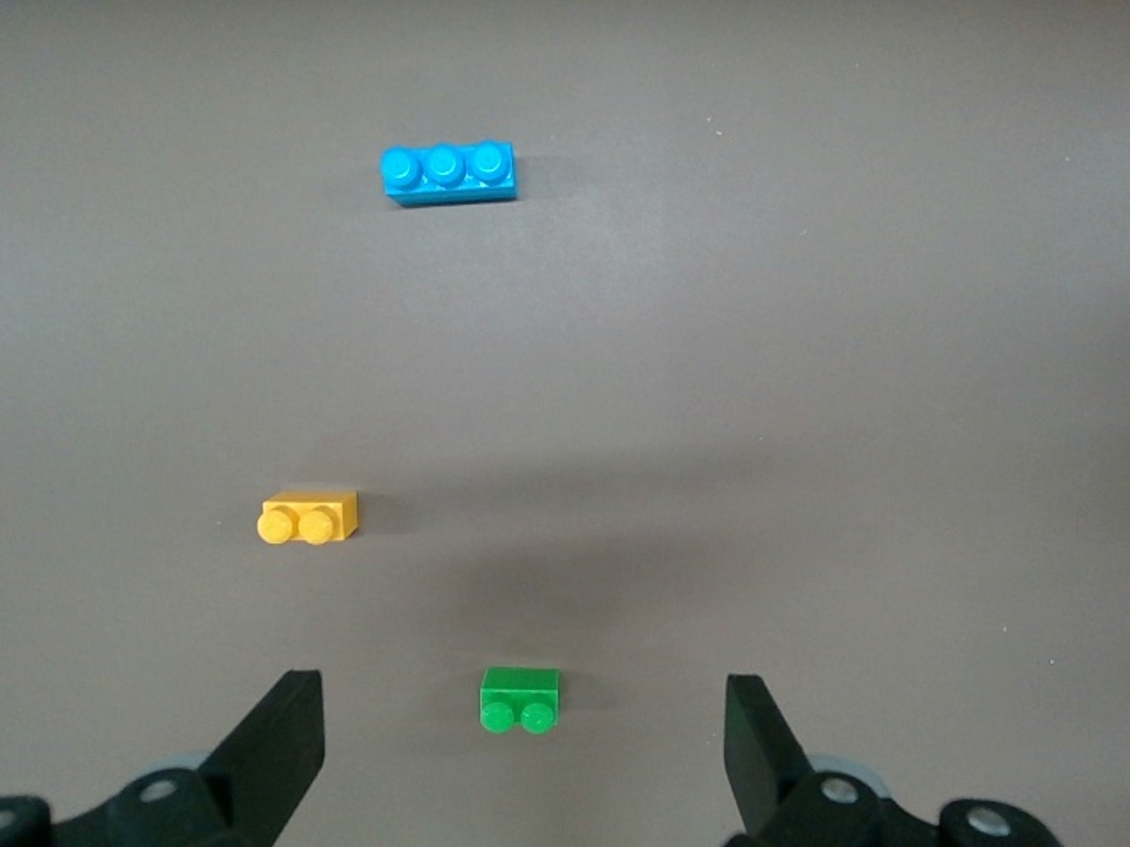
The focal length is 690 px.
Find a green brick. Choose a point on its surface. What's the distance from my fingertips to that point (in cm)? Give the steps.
Where the fingertips would meet: at (527, 689), depth ~ 16.4 cm
Green brick: at (516, 696), depth ~ 55.4 cm
Forward = object depth - fingertip depth = 55.4 - 16.4 = 39.0 cm
Right of the fingertips ~ -3.4 cm
Down from the fingertips ~ 15.3 cm
Total distance = sqrt(forward**2 + right**2 + down**2) = sqrt(39.0**2 + (-3.4)**2 + 15.3**2) = 42.0 cm
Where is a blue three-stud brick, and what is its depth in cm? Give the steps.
Position in the image: (445, 172)
Edges: (384, 178), (514, 168)
Size in the image = sqrt((514 - 384)**2 + (178 - 168)**2) = 130 px
Actual size ~ 9.4 cm
Depth = focal length * actual size / size in the image = 690 * 9.4 / 130 = 49.9 cm
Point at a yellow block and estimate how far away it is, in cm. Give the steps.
Position in the image: (311, 516)
Edges: (260, 517), (357, 517)
Size in the image = 357 - 260 = 97 px
Actual size ~ 7.2 cm
Depth = focal length * actual size / size in the image = 690 * 7.2 / 97 = 51.2 cm
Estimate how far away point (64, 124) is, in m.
0.521
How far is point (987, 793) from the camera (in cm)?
61.9
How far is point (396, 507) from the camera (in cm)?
57.2
